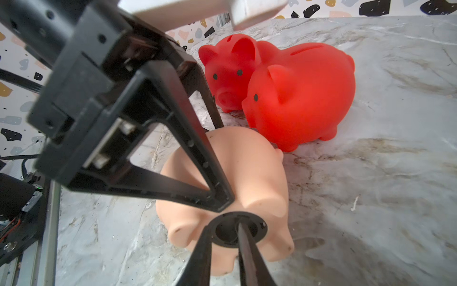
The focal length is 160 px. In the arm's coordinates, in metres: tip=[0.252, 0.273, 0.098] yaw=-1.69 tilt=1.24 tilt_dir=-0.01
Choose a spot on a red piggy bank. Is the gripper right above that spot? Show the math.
Red piggy bank: pixel (297, 102)
Where the gripper would land: (235, 244)
Offset right in the picture ≈ 0.069 m
Offset up in the picture ≈ 0.099 m
Picture right, in the arm's axes = (cos(yaw), sin(yaw)) = (cos(-1.69), sin(-1.69)) = (-0.119, -0.993)
Picture up, in the arm's axes = (-sin(yaw), cos(yaw)) = (0.993, -0.119)
Move = offset right * picture right + offset up * picture up = 0.069 * (-0.119, -0.993) + 0.099 * (0.993, -0.119) = (0.090, -0.080) m
Goal = tip + move = (0.252, 0.273) + (0.090, -0.080) = (0.342, 0.193) m
Length of the move = sqrt(0.090^2 + (-0.080)^2) = 0.120 m
Lined up (within 0.02 m)? 0.120 >= 0.02, so no
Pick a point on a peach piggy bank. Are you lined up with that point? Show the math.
Peach piggy bank: pixel (250, 159)
Where the gripper would land: (235, 244)
Offset right in the picture ≈ 0.019 m
Offset up in the picture ≈ 0.040 m
Picture right, in the arm's axes = (cos(yaw), sin(yaw)) = (cos(-1.69), sin(-1.69)) = (-0.119, -0.993)
Picture up, in the arm's axes = (-sin(yaw), cos(yaw)) = (0.993, -0.119)
Move = offset right * picture right + offset up * picture up = 0.019 * (-0.119, -0.993) + 0.040 * (0.993, -0.119) = (0.037, -0.024) m
Goal = tip + move = (0.252, 0.273) + (0.037, -0.024) = (0.289, 0.249) m
Length of the move = sqrt(0.037^2 + (-0.024)^2) = 0.044 m
Lined up (within 0.02 m)? 0.044 >= 0.02, so no
